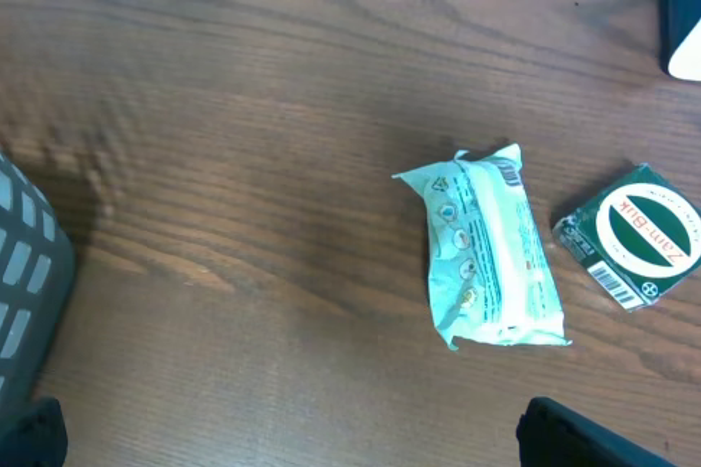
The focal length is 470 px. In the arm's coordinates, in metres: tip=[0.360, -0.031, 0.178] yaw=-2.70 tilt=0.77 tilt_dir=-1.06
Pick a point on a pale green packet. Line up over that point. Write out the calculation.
Pale green packet: at (495, 304)
Where the gripper would land: (306, 417)
Error right in the image: about 0.100 m
Error up in the image: about 0.058 m
Image right, in the arm's axes = (cos(yaw), sin(yaw)) = (cos(-2.70), sin(-2.70)) = (-0.904, -0.427)
Image up, in the arm's axes = (-sin(yaw), cos(yaw)) = (0.427, -0.904)
Move = error right * image right + error up * image up = 0.100 * (-0.904, -0.427) + 0.058 * (0.427, -0.904) = (-0.066, -0.095) m
Target = tip + move = (0.360, -0.031) + (-0.066, -0.095) = (0.294, -0.126) m
Length of the move = sqrt((-0.066)^2 + (-0.095)^2) = 0.116 m
Lined up already (within 0.02 m)? 0.116 >= 0.02, so no
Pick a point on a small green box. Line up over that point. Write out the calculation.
Small green box: at (639, 237)
Where the gripper would land: (306, 417)
Error right in the image: about 0.187 m
Error up in the image: about 0.098 m
Image right, in the arm's axes = (cos(yaw), sin(yaw)) = (cos(-2.70), sin(-2.70)) = (-0.904, -0.427)
Image up, in the arm's axes = (-sin(yaw), cos(yaw)) = (0.427, -0.904)
Move = error right * image right + error up * image up = 0.187 * (-0.904, -0.427) + 0.098 * (0.427, -0.904) = (-0.127, -0.168) m
Target = tip + move = (0.360, -0.031) + (-0.127, -0.168) = (0.233, -0.199) m
Length of the move = sqrt((-0.127)^2 + (-0.168)^2) = 0.211 m
Lined up already (within 0.02 m)? 0.211 >= 0.02, so no
